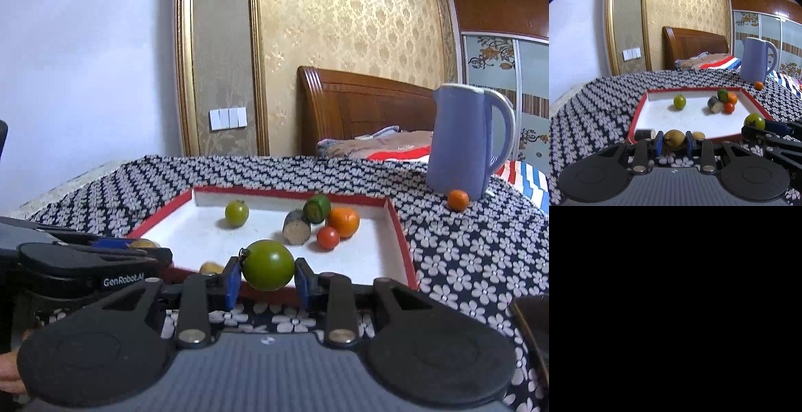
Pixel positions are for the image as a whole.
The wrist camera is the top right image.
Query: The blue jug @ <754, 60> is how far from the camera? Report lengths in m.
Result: I'd estimate 0.446m.
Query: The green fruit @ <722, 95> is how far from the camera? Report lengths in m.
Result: I'd estimate 0.287m.
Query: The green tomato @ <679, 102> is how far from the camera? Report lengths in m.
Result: I'd estimate 0.308m.
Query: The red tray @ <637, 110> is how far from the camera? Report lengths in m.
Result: I'd estimate 0.271m.
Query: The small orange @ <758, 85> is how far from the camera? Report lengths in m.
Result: I'd estimate 0.419m.
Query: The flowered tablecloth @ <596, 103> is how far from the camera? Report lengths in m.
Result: I'd estimate 0.381m.
